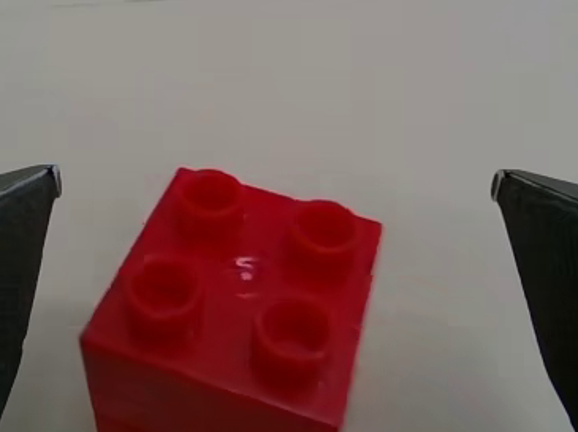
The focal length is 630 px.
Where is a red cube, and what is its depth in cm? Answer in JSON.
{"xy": [233, 336], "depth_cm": 8.1}
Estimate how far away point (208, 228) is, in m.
0.09
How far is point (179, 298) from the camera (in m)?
0.09
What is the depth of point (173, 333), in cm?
7.9
